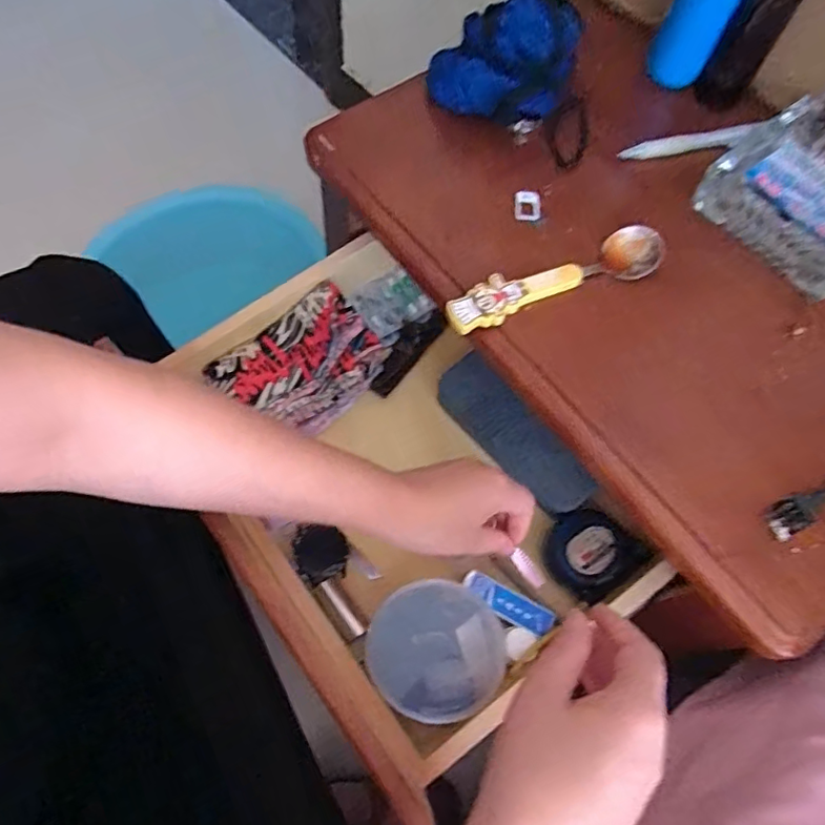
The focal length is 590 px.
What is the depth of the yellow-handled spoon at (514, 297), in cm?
40.1
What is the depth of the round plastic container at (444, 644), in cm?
44.5
